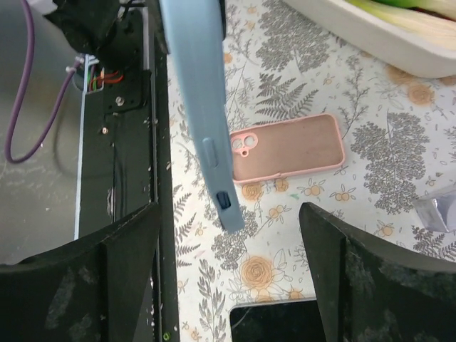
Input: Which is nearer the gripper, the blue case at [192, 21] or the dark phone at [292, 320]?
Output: The blue case
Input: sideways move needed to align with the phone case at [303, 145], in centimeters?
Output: Right by 9.9 cm
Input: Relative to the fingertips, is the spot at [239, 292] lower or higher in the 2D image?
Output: Lower
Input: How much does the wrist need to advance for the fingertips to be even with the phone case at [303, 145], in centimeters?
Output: 18.7 cm
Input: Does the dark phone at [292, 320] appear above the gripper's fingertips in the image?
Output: No
